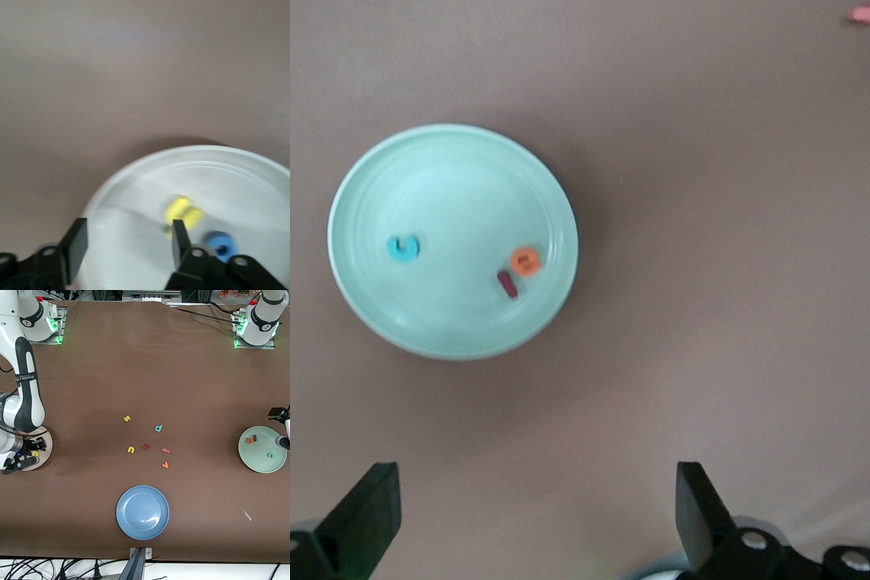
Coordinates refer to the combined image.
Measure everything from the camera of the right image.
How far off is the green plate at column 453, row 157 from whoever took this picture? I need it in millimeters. Looks like 363 millimeters.
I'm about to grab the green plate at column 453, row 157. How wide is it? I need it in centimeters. Somewhere near 19.7 centimeters.
